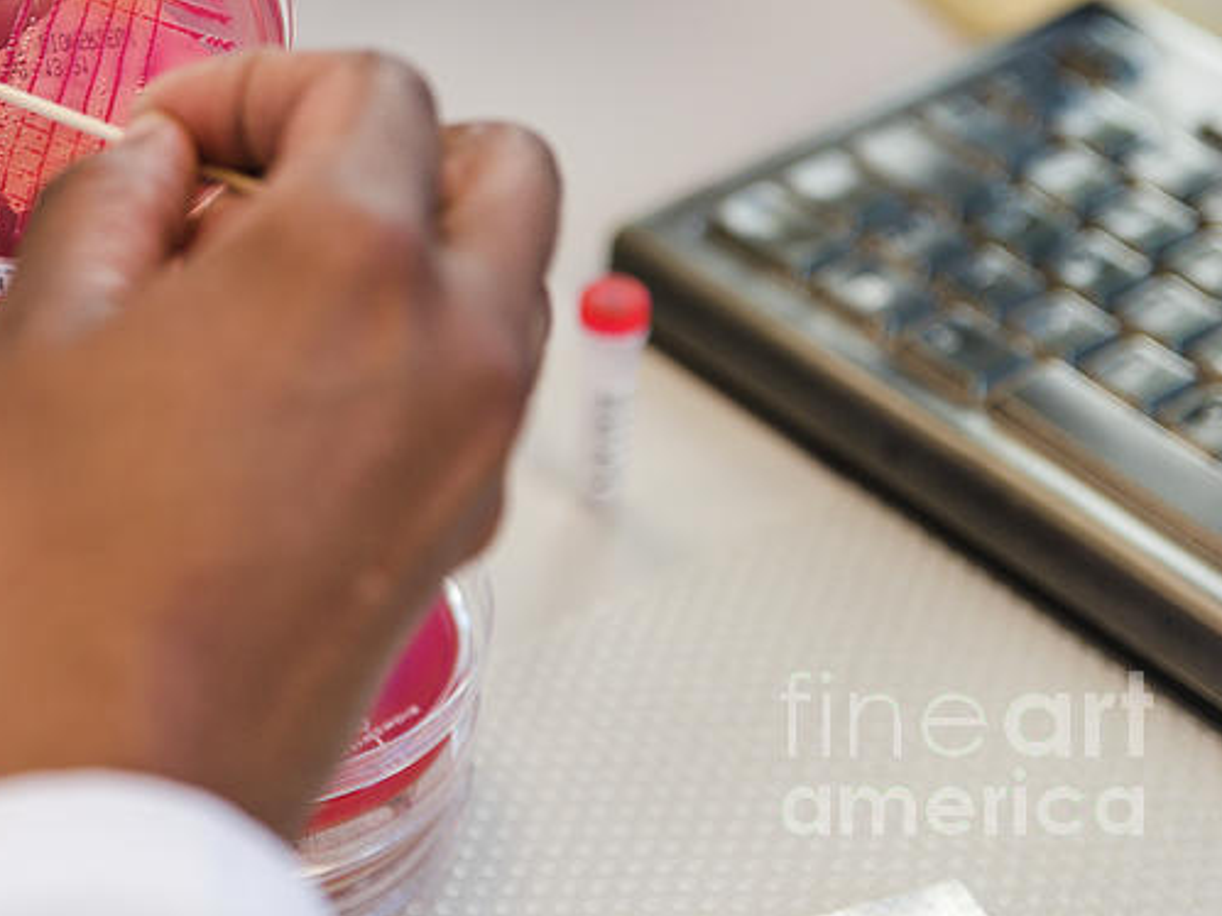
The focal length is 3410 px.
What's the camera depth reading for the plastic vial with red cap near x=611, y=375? 639 millimetres
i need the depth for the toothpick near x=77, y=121 562 millimetres
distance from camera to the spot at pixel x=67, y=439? 489 millimetres
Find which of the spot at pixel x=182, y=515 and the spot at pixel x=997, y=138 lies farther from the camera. the spot at pixel x=997, y=138
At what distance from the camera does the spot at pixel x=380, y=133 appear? 506 millimetres
